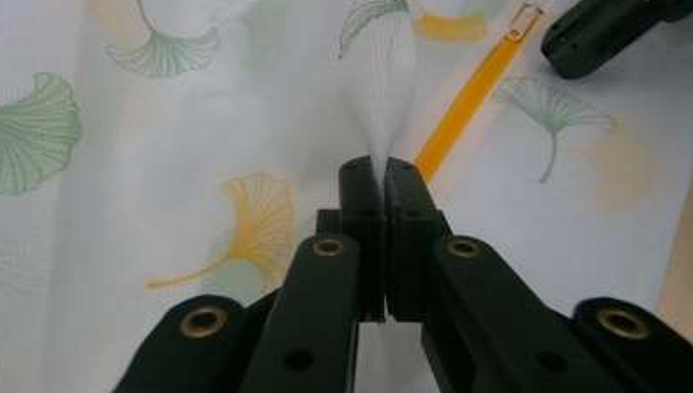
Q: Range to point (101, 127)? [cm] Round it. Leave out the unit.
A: 17
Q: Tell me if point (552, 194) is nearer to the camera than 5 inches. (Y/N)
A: N
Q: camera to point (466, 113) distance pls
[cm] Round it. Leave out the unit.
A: 18
